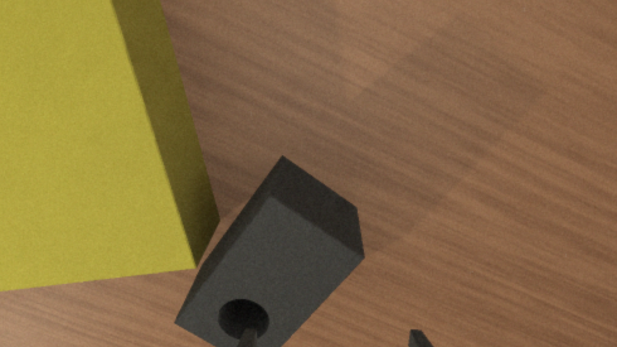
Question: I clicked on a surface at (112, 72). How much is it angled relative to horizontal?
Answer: 0°.

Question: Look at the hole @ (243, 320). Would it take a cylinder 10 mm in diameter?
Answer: Yep.

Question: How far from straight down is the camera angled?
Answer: 20°.

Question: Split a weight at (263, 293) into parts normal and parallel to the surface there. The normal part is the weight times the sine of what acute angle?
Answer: 90°.

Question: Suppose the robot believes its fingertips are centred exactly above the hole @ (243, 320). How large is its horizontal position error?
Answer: 43 mm.

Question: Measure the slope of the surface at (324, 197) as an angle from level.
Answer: 90°.

